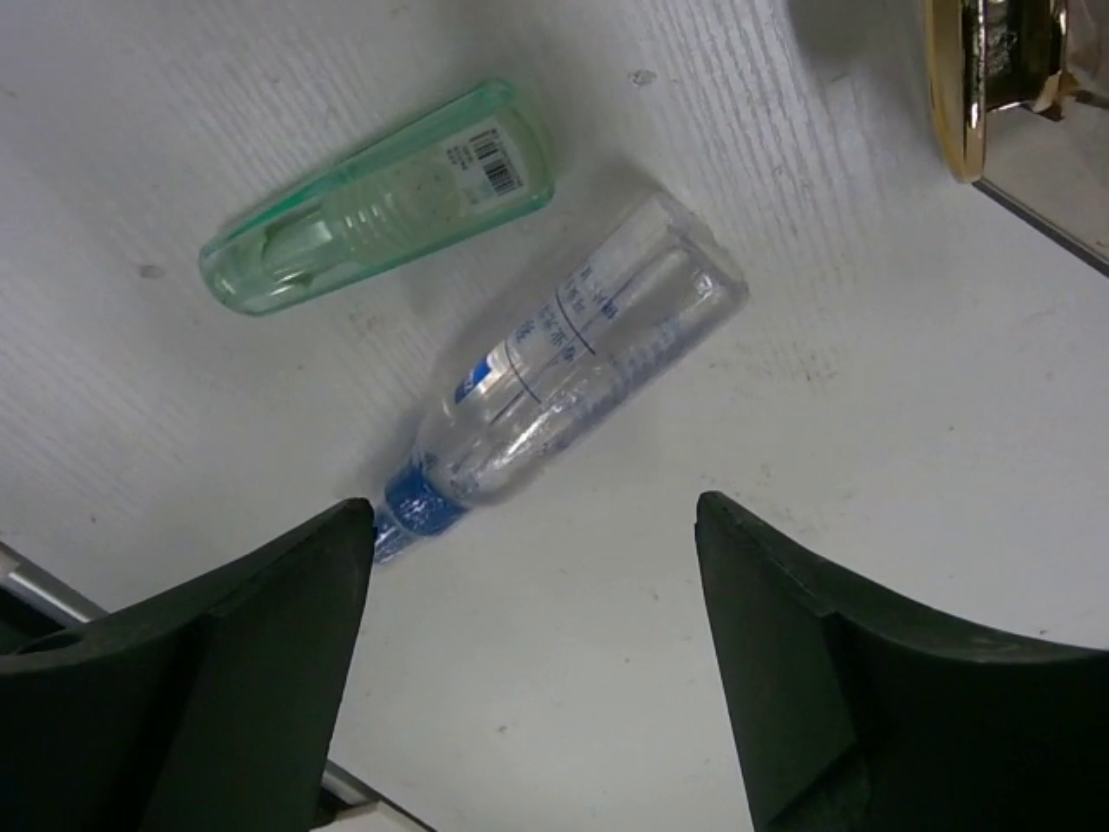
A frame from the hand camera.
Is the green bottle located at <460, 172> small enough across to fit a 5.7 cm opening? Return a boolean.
true

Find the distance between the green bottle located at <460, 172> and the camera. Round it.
approximately 14 cm

